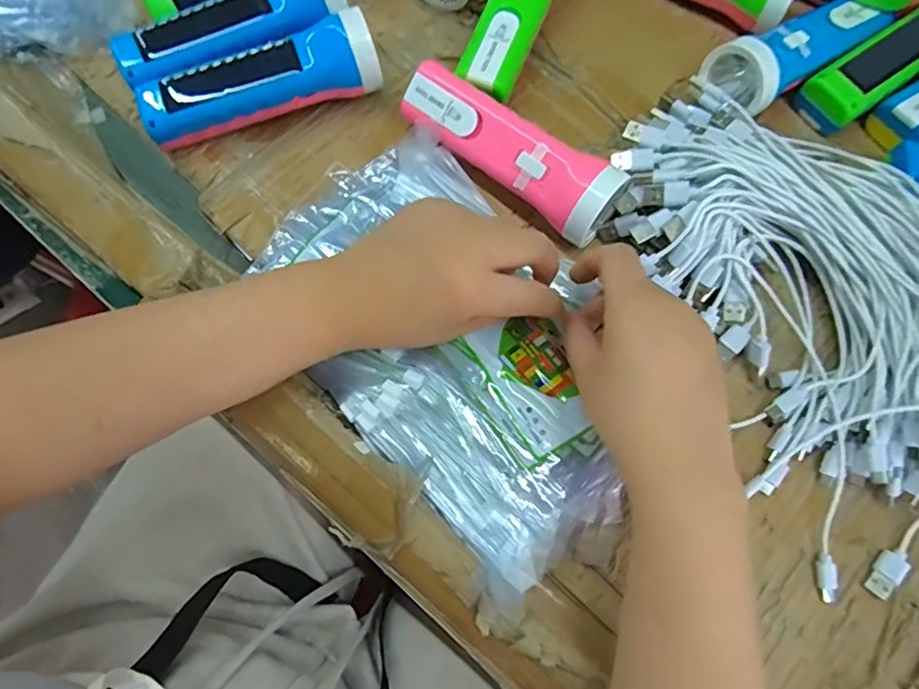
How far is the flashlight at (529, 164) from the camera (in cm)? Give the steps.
Edges: (412, 78), (611, 214)
Physical size ≈ 16.1 cm
Size in pixels = √((611 − 412)² + (214 − 78)²) = 241 px
Focal length ≈ 560 px
Distance from the camera = focal length × physical size / size in pixels = 560 × 16.1 / 241 = 37.4 cm
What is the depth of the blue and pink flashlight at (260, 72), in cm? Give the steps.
Edges: (144, 129), (373, 42)
Physical size ≈ 16.5 cm
Size in pixels = √((373 − 144)² + (129 − 42)²) = 245 px
Distance from the camera = focal length × physical size / size in pixels = 560 × 16.5 / 245 = 37.7 cm
